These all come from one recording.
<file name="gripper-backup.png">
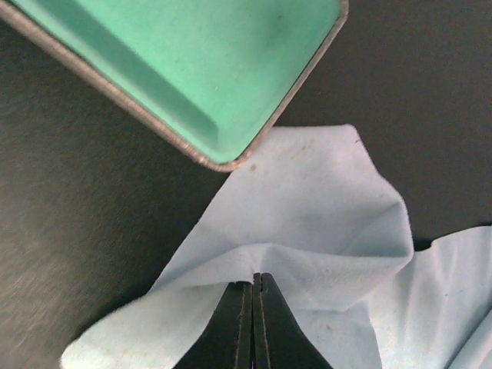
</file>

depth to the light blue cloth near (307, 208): 0.110 m
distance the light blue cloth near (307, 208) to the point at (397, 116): 0.054 m
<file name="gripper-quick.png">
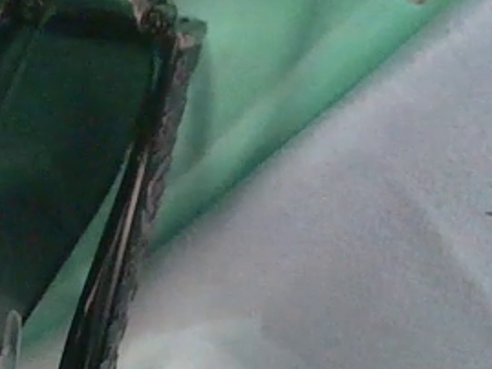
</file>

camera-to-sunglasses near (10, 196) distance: 0.075 m
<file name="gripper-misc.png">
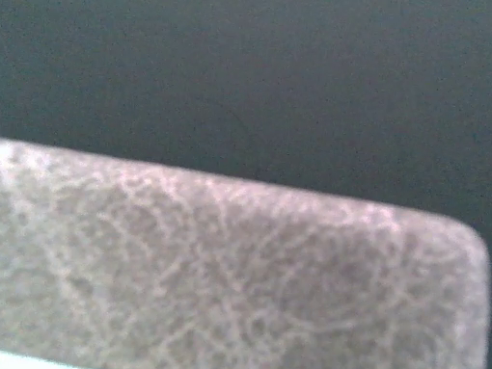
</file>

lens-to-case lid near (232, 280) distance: 0.028 m
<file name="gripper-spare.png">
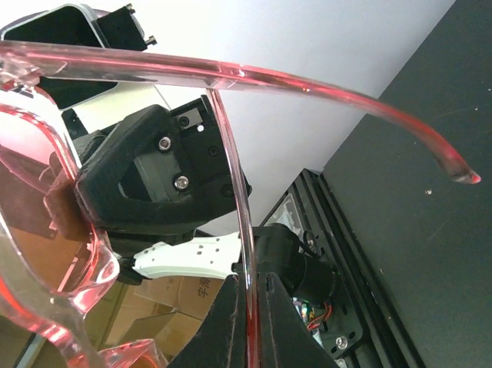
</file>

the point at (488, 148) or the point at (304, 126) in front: the point at (488, 148)
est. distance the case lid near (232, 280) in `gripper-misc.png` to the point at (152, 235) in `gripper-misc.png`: 0.007 m
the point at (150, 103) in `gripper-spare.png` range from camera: 0.181 m
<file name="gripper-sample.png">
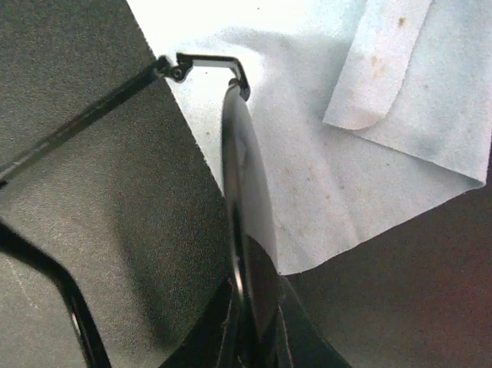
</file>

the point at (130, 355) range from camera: 0.099 m
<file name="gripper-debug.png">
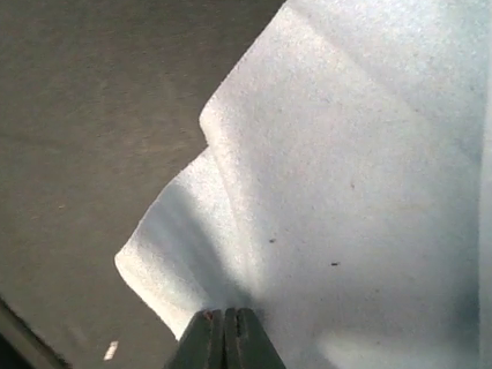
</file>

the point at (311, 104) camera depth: 0.086 m
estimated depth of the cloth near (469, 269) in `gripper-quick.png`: 0.103 m
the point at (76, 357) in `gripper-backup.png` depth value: 0.093 m
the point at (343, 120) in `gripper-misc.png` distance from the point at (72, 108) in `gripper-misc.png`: 0.087 m
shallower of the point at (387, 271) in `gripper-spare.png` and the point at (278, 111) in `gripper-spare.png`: the point at (387, 271) in `gripper-spare.png`
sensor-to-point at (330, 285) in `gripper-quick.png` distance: 0.115 m
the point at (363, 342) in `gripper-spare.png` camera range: 0.356 m
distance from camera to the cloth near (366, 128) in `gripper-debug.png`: 0.083 m
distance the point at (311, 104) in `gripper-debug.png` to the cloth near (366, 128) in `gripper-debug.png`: 0.011 m
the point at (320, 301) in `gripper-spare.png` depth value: 0.417 m
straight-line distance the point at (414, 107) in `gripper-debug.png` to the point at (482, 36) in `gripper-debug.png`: 0.015 m
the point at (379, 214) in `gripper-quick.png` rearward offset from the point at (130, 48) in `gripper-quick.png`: 0.040 m
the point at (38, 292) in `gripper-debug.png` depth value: 0.121 m
